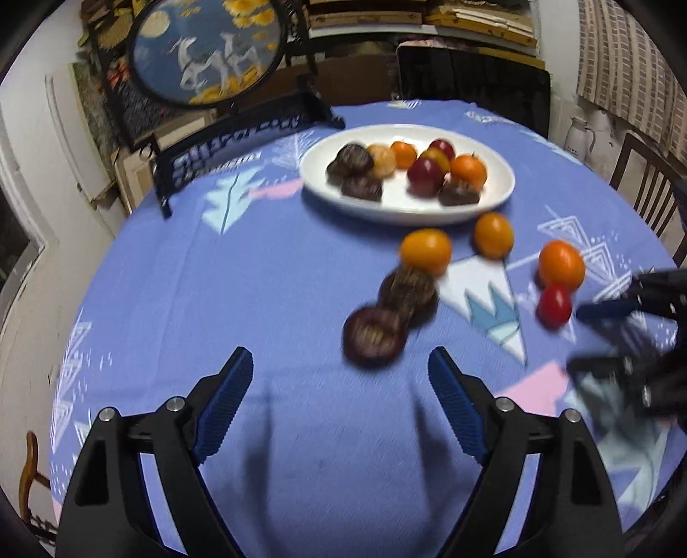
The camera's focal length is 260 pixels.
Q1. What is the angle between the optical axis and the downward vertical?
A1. 41 degrees.

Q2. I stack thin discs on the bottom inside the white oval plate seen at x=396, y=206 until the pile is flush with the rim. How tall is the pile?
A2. 3.1 cm.

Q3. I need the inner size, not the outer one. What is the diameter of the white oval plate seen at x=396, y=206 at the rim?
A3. 23.8 cm.

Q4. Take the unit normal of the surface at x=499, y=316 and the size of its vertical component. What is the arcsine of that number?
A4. 90 degrees.

